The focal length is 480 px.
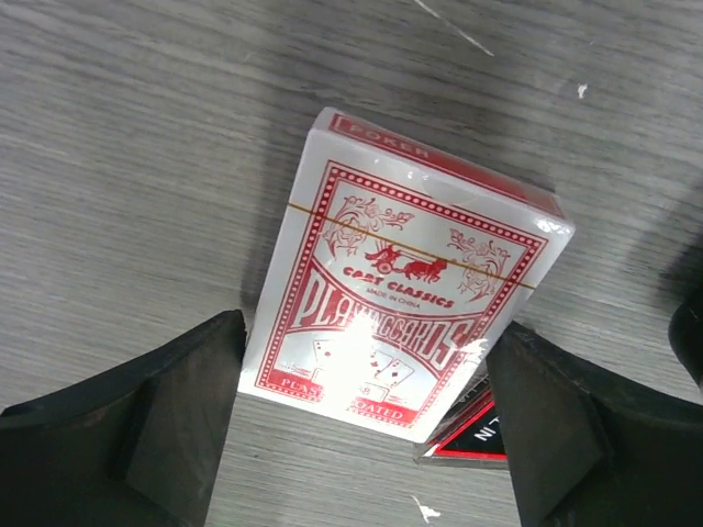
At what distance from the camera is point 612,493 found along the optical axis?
70mm

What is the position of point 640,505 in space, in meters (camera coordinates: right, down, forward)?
(0.040, 0.033, 0.063)

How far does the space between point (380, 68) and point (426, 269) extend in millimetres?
49

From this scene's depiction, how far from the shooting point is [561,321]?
0.146 metres

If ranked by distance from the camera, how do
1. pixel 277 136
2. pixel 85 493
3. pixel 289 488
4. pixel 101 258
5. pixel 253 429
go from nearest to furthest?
pixel 85 493 → pixel 277 136 → pixel 101 258 → pixel 253 429 → pixel 289 488

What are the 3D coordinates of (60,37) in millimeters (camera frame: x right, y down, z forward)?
(-69, -53, 114)

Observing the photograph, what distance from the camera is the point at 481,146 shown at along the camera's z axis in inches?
4.65

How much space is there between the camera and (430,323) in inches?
4.98

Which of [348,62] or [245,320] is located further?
[245,320]

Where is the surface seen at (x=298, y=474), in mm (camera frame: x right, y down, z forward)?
(-23, 92, 208)

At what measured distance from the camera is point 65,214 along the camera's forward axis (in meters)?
0.143

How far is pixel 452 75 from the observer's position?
110 mm

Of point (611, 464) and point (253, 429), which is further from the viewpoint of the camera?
point (253, 429)

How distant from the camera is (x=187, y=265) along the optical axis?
0.487 ft

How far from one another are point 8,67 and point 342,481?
0.613 feet

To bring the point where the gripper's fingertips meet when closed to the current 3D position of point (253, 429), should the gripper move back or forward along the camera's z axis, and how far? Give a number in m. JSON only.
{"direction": "forward", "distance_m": 0.043}

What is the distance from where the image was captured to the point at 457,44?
10.6 cm

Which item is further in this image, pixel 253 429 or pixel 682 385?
pixel 253 429

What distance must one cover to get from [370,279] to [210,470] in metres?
0.062

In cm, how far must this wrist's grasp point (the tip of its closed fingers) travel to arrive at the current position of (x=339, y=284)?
3.0

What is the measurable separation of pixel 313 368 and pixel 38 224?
0.093 meters

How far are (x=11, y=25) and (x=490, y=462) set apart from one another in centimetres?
19.8

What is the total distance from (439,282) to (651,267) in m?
0.066

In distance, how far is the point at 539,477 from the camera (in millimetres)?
99

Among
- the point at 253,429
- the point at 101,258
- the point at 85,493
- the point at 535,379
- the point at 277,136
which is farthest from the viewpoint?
the point at 253,429

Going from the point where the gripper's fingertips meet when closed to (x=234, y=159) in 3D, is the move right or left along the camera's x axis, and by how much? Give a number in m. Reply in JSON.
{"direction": "left", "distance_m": 0.034}

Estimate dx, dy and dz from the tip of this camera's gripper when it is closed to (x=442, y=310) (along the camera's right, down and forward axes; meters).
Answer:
(0.021, -0.006, -0.025)
